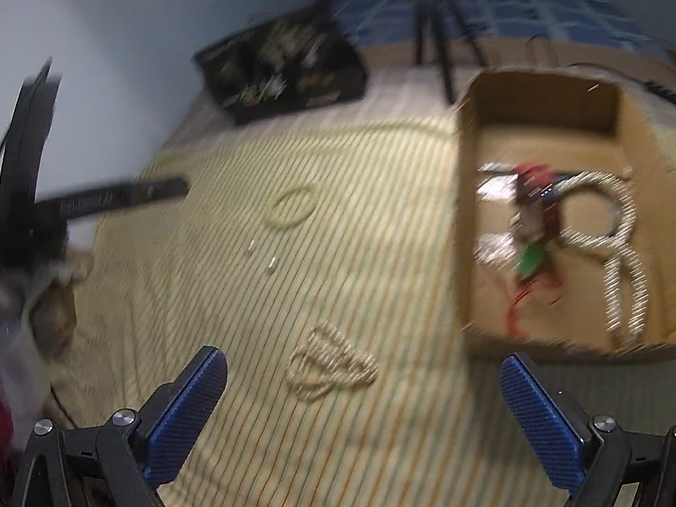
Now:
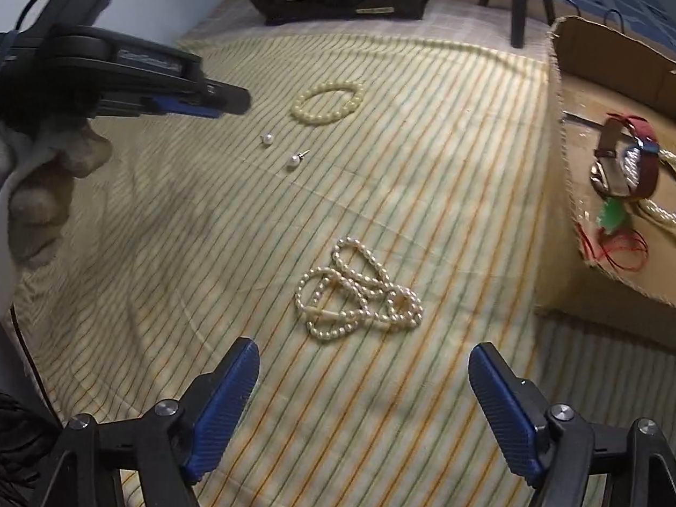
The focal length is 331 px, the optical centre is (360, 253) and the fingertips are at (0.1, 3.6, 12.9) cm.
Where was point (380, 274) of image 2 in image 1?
[343, 347]
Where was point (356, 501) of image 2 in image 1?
out of view
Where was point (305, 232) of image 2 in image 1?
[288, 322]
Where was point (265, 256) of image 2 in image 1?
[262, 344]
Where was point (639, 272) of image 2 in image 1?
[559, 305]
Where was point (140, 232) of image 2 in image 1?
[166, 333]
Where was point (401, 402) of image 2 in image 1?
[369, 436]
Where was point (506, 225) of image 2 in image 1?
[437, 290]
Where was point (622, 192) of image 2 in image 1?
[539, 235]
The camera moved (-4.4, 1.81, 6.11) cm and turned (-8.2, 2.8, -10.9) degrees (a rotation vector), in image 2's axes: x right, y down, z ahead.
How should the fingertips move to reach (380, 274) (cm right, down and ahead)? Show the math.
Same point in image 1: (343, 347)
Lens distortion: small
Corrected for the turn = (343, 347) rotated by (8.2, -2.8, 10.9) degrees = (315, 292)
Disparity in x = 315 − 380 = -65 px
Pixels from centre = 315 − 360 = -45 px
Depth = (focal length × move right − pixels from centre × move ahead) ÷ disparity = (331 × (-4.4) − (-45) × 6.11) ÷ (-65) = (-1456.4 − (-274.95)) ÷ (-65) = -1181.45 ÷ (-65) = 18.2 cm
Right of the camera = (x − centre x) × depth ÷ focal length = (380 − 360) × 18.2 ÷ 331 = 1.1 cm
Down from the camera = (y − centre y) × depth ÷ focal length = (274 − 253) × 18.2 ÷ 331 = 1.2 cm
Offset = (right, down, depth) − fingertips = (1.1, 1.2, 18.2) − (0.1, 3.6, 12.9) = (1.0, -2.4, 5.3) cm
Would closing now pinch that exact spot? no
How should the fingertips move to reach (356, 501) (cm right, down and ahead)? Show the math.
Same point in image 1: out of view, so can't triangulate
Estimated depth ≈ 12.6 cm
Right of the camera ≈ -0.2 cm
Down from the camera ≈ 12.0 cm
Offset = (right, down, depth) − fingertips = (-0.2, 12.0, 12.6) − (0.1, 3.6, 12.9) = (-0.3, 8.4, -0.3) cm
Would closing now pinch that exact spot? no
